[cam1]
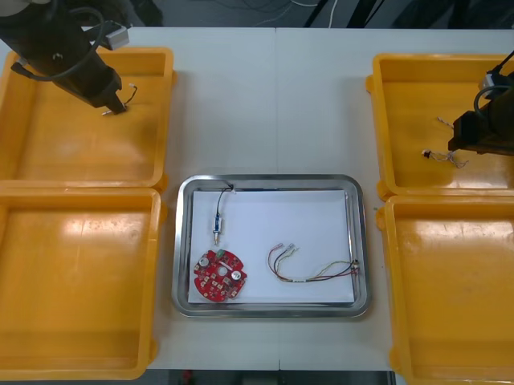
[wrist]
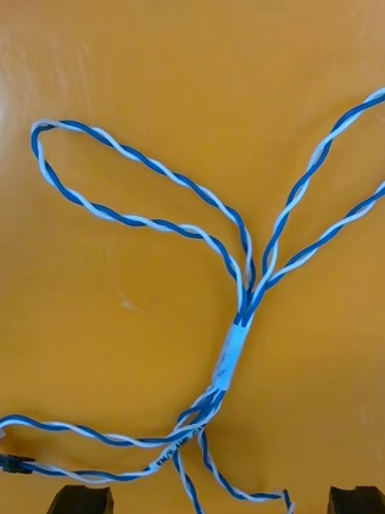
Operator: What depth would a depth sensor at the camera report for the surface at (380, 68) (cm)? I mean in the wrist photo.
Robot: 11.2 cm
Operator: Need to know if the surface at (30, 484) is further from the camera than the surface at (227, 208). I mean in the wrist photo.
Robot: yes
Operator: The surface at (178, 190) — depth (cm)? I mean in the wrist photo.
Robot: 12.1 cm
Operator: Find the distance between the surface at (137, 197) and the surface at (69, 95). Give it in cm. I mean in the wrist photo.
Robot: 2.8 cm
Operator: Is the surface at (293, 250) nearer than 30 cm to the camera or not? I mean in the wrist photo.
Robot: yes
